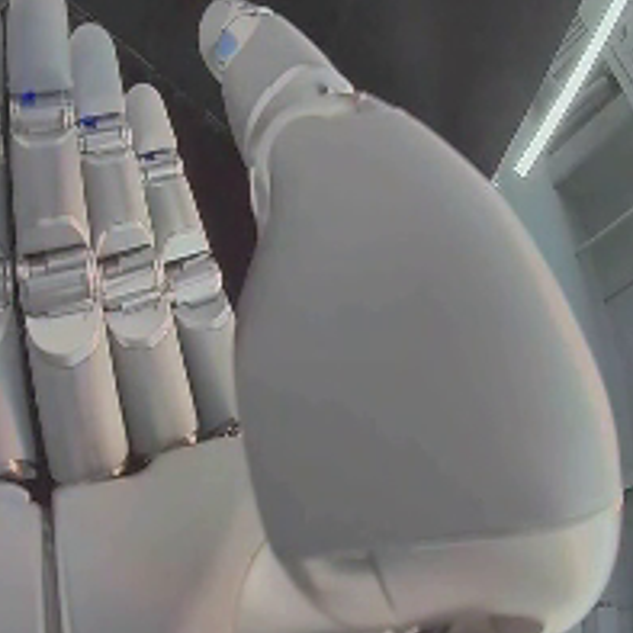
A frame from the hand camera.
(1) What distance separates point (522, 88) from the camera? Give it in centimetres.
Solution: 107.8
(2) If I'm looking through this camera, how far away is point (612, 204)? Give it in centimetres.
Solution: 246.9
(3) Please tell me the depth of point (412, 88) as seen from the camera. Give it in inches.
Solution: 40.6
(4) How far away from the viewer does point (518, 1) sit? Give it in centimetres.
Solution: 94.6
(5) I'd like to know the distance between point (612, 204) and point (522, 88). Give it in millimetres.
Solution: 1950
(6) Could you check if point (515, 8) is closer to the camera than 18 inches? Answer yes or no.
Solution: no
